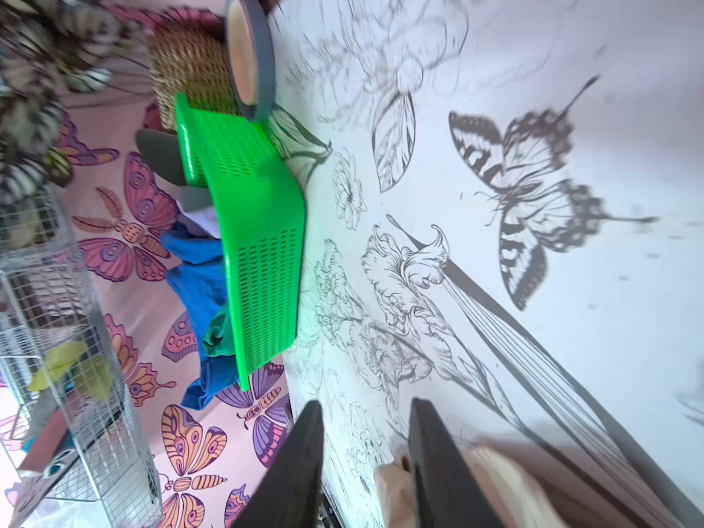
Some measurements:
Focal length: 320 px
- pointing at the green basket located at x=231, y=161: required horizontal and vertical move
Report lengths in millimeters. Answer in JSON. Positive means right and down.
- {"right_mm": -145, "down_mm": -5}
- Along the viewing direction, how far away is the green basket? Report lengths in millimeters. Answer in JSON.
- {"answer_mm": 334}
